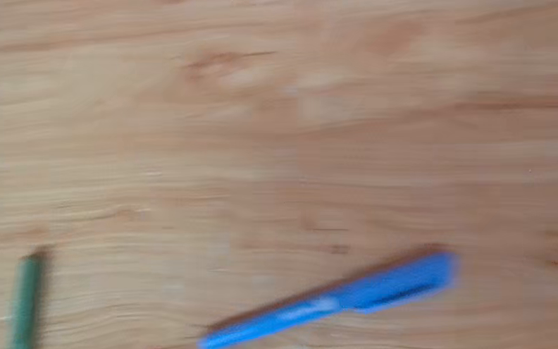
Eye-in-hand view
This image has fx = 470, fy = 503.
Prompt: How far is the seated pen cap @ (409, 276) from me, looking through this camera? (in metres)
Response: It's about 0.252 metres away.

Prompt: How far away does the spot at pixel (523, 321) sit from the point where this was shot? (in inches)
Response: The spot at pixel (523, 321) sits about 9.9 inches away.

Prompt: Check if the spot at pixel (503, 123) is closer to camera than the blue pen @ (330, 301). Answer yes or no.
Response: no

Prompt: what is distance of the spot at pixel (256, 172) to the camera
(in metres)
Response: Estimated at 0.294 metres.

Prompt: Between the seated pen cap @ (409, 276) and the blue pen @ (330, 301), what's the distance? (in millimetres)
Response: Roughly 42 millimetres.

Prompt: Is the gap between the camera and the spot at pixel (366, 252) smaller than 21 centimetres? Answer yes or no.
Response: no

